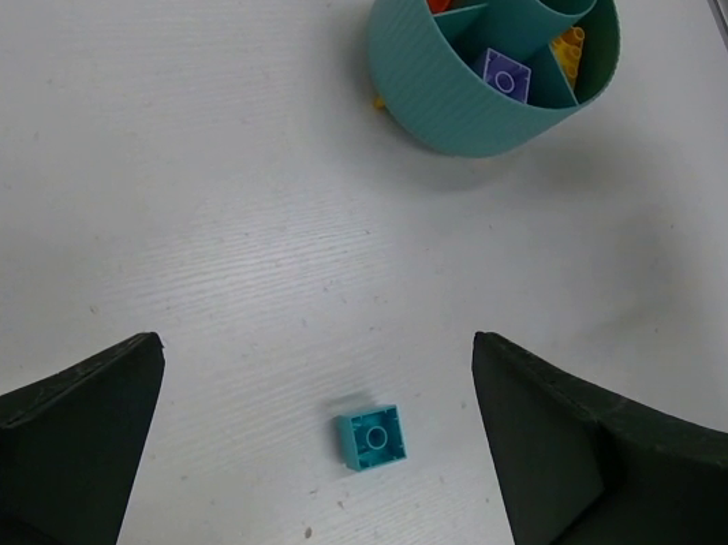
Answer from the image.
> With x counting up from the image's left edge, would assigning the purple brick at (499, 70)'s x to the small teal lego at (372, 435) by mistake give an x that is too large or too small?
too large
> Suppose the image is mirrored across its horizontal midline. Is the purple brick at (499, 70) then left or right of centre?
right
